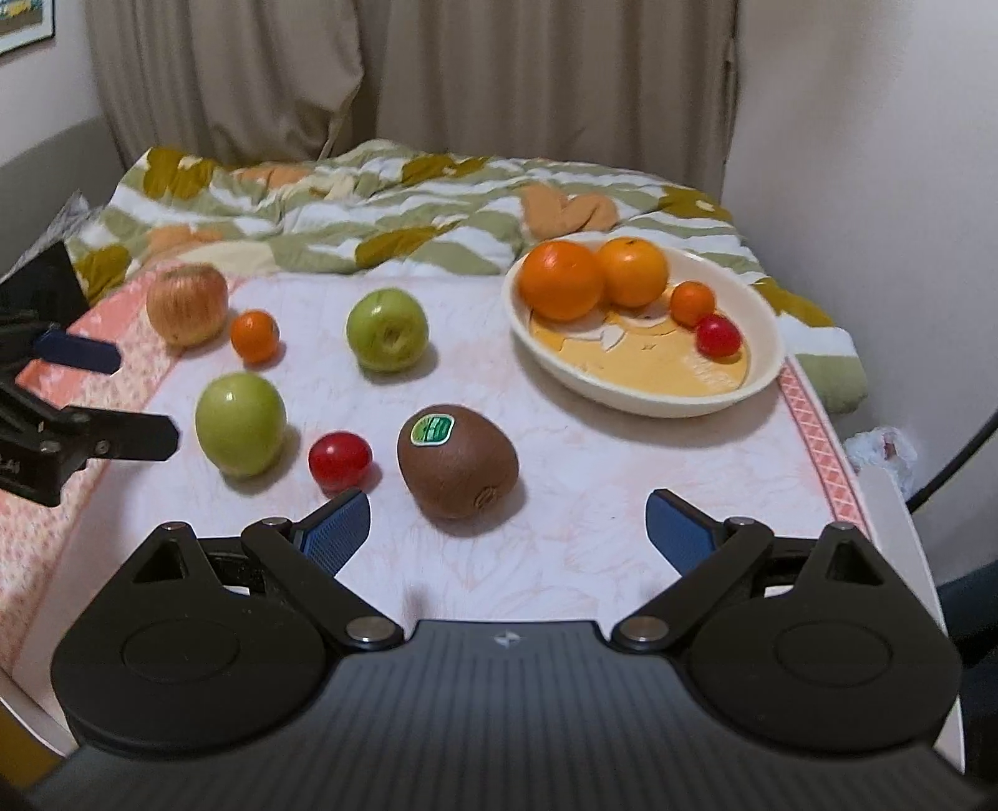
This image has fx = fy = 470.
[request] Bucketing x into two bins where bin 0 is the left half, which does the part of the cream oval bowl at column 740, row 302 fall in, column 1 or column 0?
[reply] column 1
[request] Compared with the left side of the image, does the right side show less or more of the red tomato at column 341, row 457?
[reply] less
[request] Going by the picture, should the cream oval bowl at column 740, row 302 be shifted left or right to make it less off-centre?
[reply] left
